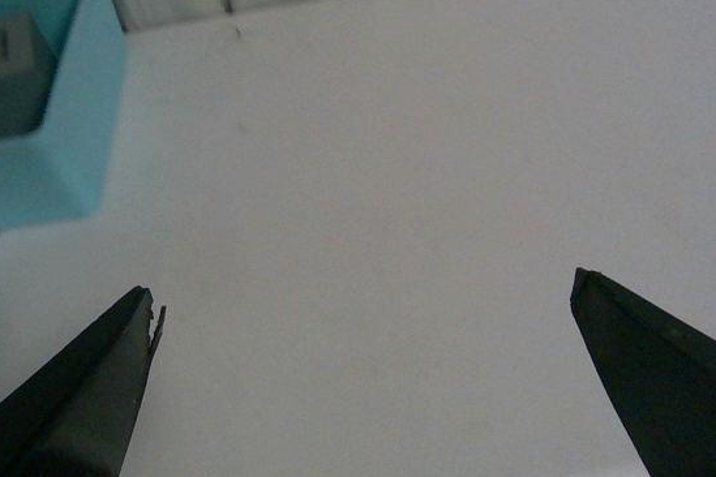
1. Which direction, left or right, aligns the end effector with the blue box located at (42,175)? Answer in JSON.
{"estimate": "left"}
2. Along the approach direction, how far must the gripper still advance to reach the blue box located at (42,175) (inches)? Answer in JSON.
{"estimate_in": 9.6}
